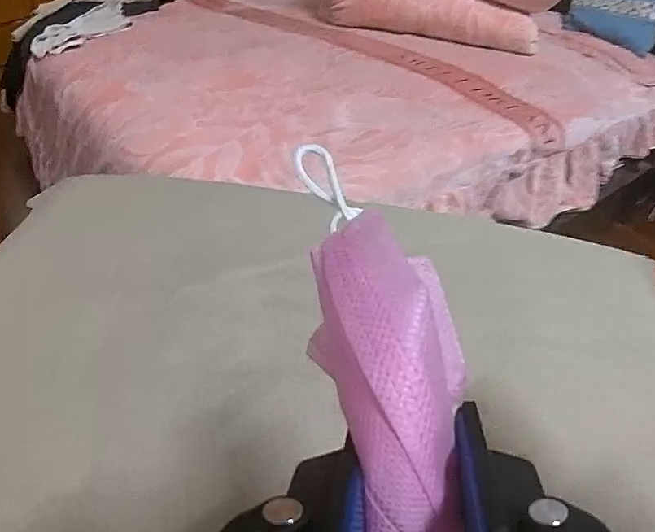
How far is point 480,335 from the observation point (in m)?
0.319

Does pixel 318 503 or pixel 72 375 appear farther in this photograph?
pixel 72 375

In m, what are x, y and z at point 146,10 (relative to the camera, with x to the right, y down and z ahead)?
(-0.627, -0.832, 1.423)

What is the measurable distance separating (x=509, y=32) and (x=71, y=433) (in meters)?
1.368

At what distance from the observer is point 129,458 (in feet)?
0.771

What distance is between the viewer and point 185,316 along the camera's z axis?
0.320 m

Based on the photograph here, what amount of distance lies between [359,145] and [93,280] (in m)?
0.422

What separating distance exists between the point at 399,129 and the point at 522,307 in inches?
17.63

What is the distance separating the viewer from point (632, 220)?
1489 mm

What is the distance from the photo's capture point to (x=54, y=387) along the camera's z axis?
266 mm

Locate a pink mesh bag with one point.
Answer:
[390,381]

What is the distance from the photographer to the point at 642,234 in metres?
1.418

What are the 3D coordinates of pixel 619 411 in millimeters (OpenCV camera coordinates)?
(183, 92, 269)

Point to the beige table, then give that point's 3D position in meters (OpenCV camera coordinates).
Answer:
(85, 381), at (-0.149, 0.066, 0.272)

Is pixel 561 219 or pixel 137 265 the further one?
pixel 561 219

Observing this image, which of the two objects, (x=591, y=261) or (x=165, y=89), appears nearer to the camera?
(x=591, y=261)

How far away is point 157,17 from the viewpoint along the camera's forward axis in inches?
52.26

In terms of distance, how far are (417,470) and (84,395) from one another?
0.791ft

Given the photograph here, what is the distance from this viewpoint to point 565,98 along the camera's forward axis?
3.333 ft
